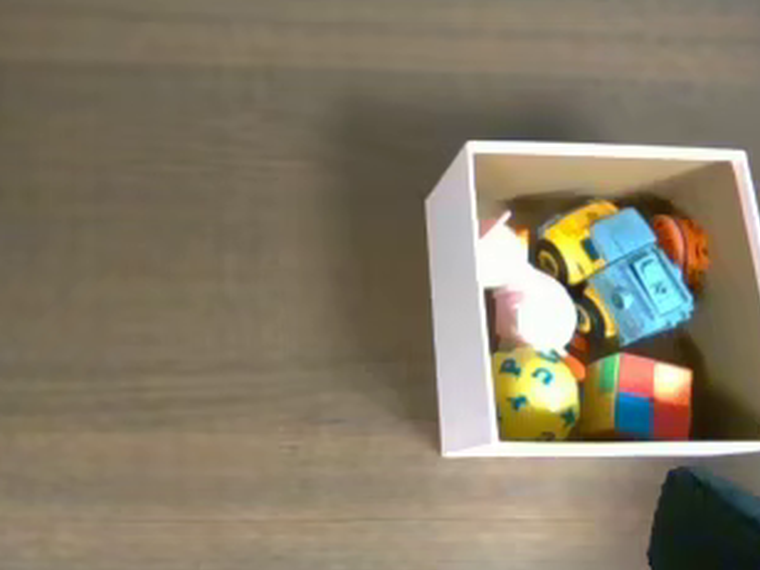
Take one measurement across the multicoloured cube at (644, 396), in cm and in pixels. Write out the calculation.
Real size ≈ 6.4 cm
Opposite edges: (583, 396), (689, 396)
Size in pixels = 689 - 583 = 106 px
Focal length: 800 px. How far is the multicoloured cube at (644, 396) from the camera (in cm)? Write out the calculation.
Distance from the camera = focal length * real size / size in pixels = 800 * 6.4 / 106 = 48.3 cm
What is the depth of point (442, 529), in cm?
52.2
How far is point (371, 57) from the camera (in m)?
0.637
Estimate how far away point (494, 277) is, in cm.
53.0
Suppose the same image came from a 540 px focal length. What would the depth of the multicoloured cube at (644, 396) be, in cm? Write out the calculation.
Distance from the camera = focal length * real size / size in pixels = 540 * 6.4 / 106 = 32.6 cm
